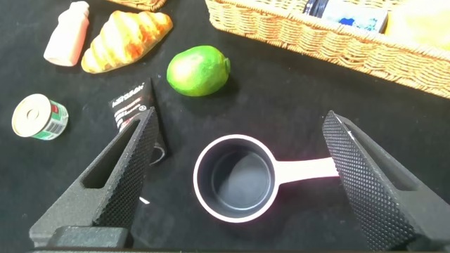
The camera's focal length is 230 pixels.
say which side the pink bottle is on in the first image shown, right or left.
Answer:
Left.
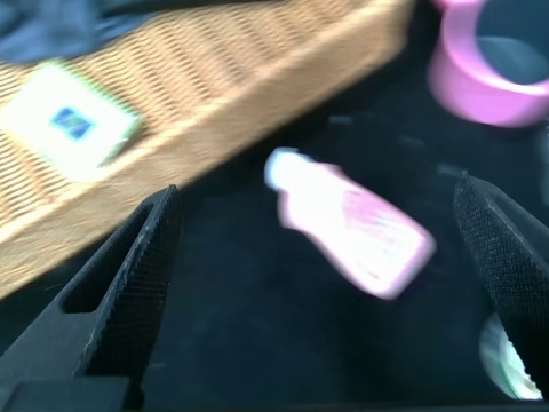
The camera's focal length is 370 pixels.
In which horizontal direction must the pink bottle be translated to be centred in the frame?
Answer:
Left.
